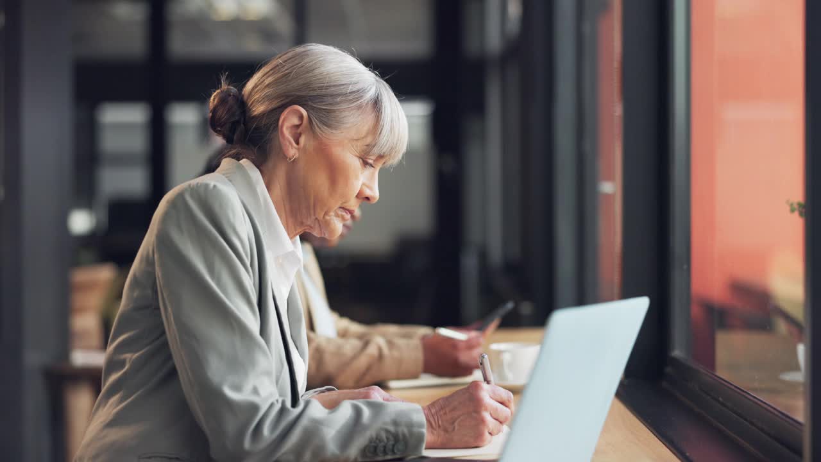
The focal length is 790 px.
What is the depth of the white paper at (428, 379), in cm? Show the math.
Edge pixels: (385, 384), (482, 376)
True span ≈ 22.4 cm
Apparent span = sqrt((482 - 385)^2 + (384 - 376)^2) = 97 px
Depth = focal length * true span / apparent span = 790 * 22.4 / 97 = 182.4 cm
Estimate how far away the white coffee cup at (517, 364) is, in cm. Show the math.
Edge pixels: (487, 352), (539, 352)
True span ≈ 11.2 cm
Apparent span = 539 - 487 = 52 px
Depth = focal length * true span / apparent span = 790 * 11.2 / 52 = 170.2 cm
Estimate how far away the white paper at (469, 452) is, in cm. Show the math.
Edge pixels: (422, 454), (509, 428)
True span ≈ 13.6 cm
Apparent span = sqrt((509 - 422)^2 + (454 - 428)^2) = 91 px
Depth = focal length * true span / apparent span = 790 * 13.6 / 91 = 118.1 cm
